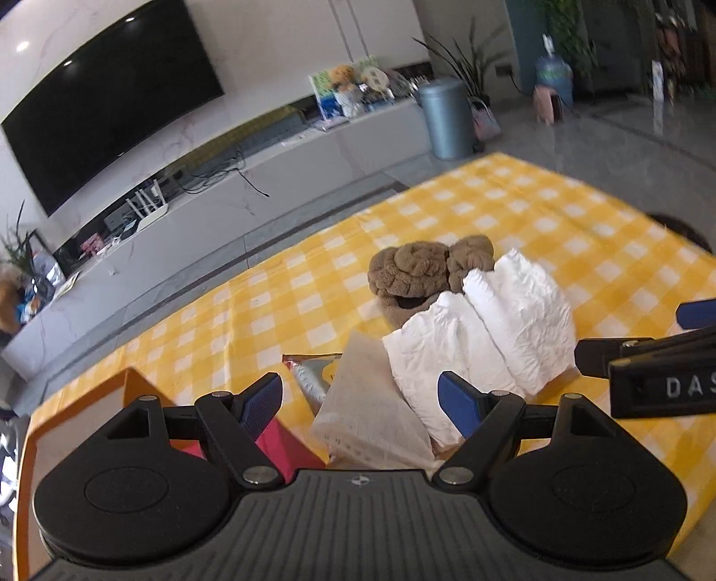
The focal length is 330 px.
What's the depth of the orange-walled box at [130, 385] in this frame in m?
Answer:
0.219
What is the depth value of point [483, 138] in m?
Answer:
1.543
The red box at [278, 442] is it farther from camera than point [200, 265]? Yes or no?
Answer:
no
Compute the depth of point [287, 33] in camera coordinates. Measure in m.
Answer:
1.248
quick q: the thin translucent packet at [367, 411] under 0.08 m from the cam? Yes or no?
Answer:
no
